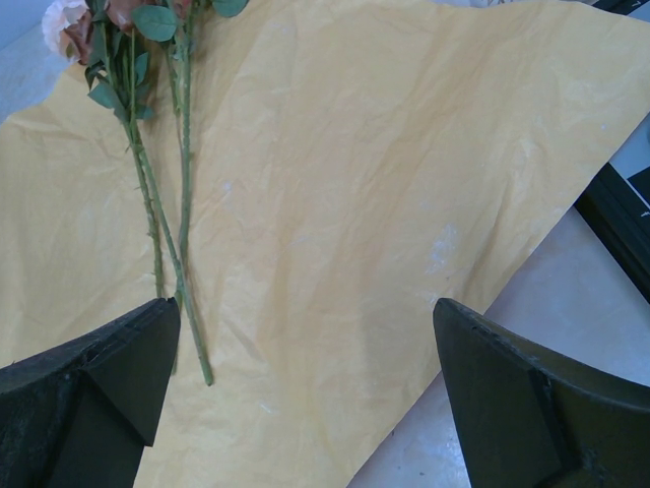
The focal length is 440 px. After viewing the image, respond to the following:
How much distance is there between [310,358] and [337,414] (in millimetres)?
37

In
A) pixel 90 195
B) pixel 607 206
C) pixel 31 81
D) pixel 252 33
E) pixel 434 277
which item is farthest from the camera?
pixel 31 81

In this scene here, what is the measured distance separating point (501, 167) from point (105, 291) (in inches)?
13.70

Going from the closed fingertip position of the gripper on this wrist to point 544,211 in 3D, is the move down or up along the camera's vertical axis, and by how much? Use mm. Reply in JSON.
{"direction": "up", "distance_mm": 37}

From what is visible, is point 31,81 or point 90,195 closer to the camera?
point 90,195

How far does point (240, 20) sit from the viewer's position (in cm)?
40.3

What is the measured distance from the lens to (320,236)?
293mm

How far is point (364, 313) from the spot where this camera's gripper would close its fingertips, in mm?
110

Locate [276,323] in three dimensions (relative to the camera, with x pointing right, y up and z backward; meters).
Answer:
(-0.033, -0.055, -0.302)

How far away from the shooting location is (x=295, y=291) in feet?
0.962

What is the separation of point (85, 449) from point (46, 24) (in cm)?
55.1

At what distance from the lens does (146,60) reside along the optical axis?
417 millimetres

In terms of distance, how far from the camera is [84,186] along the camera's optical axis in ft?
1.452

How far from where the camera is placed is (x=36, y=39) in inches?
23.98

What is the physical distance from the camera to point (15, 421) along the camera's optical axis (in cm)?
6.6

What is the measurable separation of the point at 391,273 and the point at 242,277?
12.7cm

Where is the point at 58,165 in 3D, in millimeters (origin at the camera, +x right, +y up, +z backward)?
(-290, 86, -468)

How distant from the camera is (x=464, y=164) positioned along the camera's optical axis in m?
0.236

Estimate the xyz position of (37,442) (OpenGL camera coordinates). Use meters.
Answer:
(-0.048, -0.033, -0.071)

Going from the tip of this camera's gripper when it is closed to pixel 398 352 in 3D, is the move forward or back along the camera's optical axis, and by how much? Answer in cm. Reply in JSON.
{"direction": "forward", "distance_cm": 8.7}

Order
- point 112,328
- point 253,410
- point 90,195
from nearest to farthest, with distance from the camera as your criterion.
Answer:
point 112,328 → point 253,410 → point 90,195

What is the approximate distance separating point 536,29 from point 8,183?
53.9cm

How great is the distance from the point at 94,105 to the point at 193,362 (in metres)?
0.328

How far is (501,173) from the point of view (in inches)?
8.77

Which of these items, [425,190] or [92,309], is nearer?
[425,190]

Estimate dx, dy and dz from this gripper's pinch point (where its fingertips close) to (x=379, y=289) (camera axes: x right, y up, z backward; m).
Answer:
(0.038, -0.004, -0.101)

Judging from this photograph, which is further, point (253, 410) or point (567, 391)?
point (253, 410)
